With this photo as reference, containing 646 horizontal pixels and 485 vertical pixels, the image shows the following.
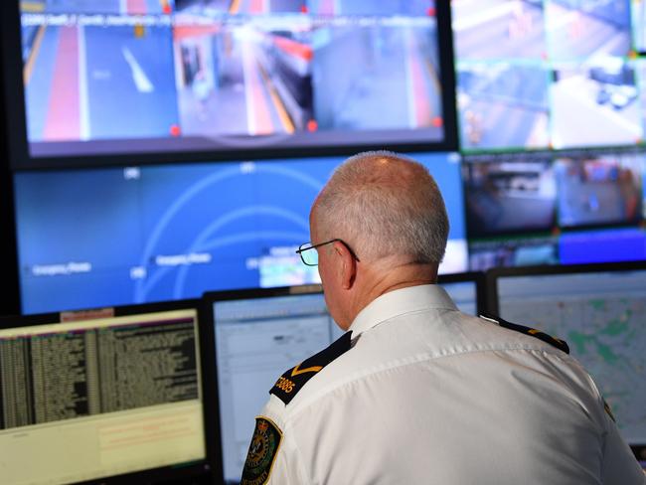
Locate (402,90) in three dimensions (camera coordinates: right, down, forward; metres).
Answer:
(0.30, -0.58, 2.90)

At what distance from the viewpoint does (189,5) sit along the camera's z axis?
268 centimetres

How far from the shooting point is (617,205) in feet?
10.3

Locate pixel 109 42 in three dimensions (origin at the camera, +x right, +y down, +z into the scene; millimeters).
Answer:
(-733, -688, 2619)

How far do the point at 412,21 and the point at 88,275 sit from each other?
152cm

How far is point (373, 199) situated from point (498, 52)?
213cm

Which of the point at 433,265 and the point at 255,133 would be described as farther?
the point at 255,133

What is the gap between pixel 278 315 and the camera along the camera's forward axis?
1.56 meters

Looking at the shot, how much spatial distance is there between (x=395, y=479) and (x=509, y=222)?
88.2 inches

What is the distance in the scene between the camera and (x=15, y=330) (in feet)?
4.55

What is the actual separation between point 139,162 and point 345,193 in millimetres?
1713

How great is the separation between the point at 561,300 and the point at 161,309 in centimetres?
87

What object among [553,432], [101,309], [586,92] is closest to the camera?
[553,432]

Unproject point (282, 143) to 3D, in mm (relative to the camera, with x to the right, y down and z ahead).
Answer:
(-148, -362, 2793)

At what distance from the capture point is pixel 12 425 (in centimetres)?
138

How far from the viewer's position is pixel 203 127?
8.90ft

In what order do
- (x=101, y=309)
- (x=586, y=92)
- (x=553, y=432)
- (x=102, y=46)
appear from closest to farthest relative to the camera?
1. (x=553, y=432)
2. (x=101, y=309)
3. (x=102, y=46)
4. (x=586, y=92)

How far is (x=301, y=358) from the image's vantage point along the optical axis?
1.57 m

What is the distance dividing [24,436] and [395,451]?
0.79 m

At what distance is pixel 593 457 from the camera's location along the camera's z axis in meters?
1.03

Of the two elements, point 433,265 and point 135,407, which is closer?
point 433,265

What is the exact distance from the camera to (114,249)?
2.66 m

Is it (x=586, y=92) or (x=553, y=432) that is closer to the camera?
(x=553, y=432)
